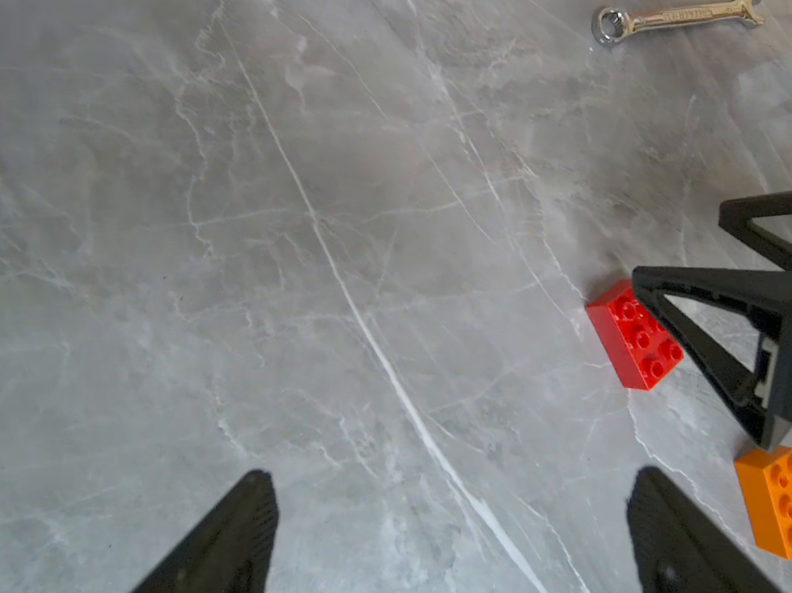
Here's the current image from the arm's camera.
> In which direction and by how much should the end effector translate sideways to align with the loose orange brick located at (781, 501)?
19.3 centimetres to the right
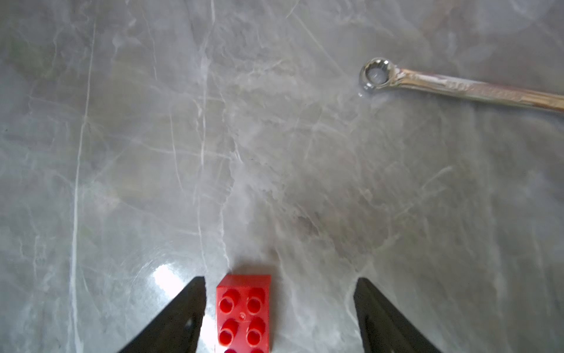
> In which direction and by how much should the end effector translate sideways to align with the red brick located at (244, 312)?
2.3 centimetres to the left
